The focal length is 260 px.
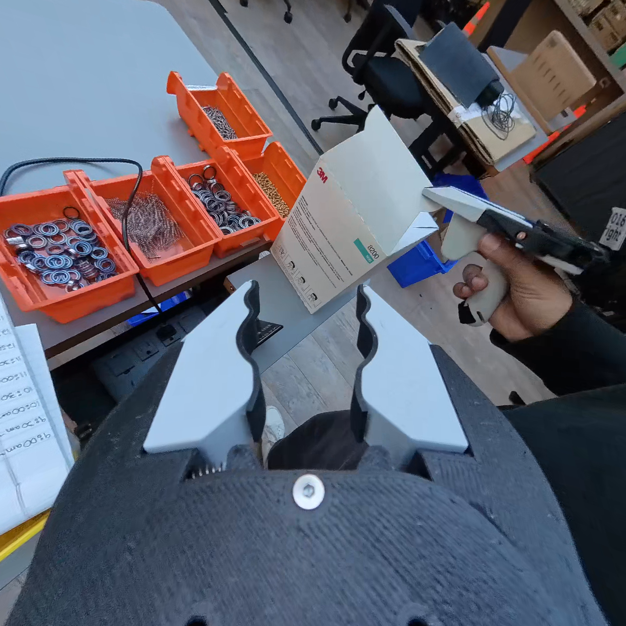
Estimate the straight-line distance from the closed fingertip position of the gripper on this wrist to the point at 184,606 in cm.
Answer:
12.9

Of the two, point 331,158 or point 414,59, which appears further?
point 414,59

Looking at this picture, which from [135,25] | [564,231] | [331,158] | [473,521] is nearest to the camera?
[473,521]

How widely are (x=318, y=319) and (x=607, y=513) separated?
0.38 meters

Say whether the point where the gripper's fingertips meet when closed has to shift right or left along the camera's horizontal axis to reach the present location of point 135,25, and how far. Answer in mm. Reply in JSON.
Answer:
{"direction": "left", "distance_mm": 348}

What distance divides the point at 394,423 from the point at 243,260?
1.482ft

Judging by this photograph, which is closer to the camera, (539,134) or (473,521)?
(473,521)

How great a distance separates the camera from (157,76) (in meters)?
0.50

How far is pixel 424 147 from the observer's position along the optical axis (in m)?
1.40

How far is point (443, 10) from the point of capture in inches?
147.07

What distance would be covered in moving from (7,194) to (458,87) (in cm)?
157.3

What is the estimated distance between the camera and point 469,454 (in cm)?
6.1

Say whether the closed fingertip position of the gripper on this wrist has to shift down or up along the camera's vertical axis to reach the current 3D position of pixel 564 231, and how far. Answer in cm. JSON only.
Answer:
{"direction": "up", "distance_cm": 5.8}

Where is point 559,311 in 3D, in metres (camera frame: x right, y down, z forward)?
(0.222, -0.001, 0.236)

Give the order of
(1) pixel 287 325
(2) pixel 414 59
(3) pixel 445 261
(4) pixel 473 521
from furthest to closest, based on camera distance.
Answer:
(3) pixel 445 261
(2) pixel 414 59
(1) pixel 287 325
(4) pixel 473 521

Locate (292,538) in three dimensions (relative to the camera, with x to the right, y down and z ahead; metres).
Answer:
(-0.003, 0.038, 0.044)

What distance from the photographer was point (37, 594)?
41mm

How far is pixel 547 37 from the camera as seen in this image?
1.66 meters

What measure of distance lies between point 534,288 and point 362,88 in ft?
9.82

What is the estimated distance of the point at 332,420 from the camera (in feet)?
1.65

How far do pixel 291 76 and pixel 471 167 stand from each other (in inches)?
61.67

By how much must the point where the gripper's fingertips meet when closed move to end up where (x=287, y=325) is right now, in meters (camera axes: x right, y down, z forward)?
(-0.044, 0.036, 0.290)

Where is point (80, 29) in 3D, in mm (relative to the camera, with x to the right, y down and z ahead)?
(-404, -492, 456)

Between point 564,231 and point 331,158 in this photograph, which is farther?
point 331,158

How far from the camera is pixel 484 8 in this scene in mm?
2805

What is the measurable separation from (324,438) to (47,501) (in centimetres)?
36.7

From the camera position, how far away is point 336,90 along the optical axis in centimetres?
219.8
